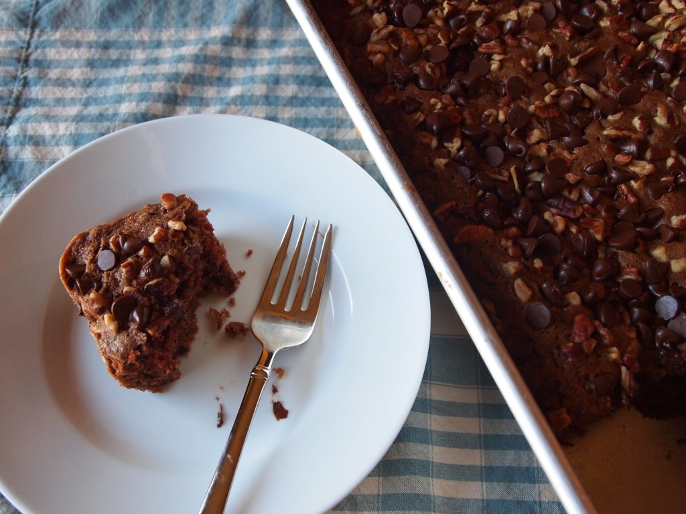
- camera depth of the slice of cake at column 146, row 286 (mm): 343
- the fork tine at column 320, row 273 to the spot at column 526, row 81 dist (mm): 133
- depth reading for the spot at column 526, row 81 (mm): 397
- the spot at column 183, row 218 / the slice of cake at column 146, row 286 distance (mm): 35
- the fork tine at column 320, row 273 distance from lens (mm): 378
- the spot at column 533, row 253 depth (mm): 360
